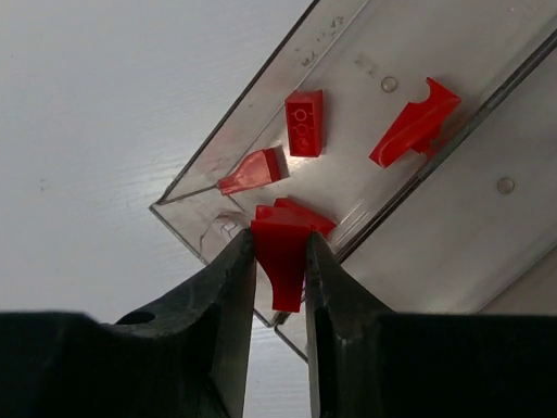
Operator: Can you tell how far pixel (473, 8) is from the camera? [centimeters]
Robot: 19.6 cm.
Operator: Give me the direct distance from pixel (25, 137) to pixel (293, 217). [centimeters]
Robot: 23.3 cm.
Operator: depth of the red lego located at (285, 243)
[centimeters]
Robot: 14.3 cm.
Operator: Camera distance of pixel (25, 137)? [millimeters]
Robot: 291 mm.
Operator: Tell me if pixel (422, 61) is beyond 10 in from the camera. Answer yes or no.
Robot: No.
